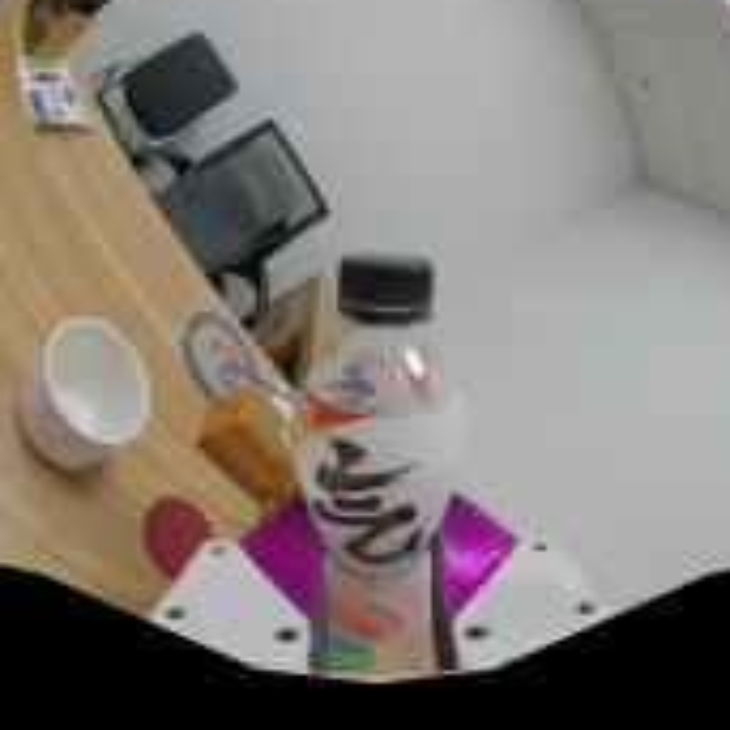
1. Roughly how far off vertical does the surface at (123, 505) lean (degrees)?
90°
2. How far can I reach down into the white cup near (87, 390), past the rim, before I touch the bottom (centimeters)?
7.8 cm
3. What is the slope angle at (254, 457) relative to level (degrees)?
87°
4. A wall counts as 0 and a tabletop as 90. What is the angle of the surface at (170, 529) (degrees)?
87°
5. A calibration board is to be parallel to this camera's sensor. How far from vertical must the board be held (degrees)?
13°
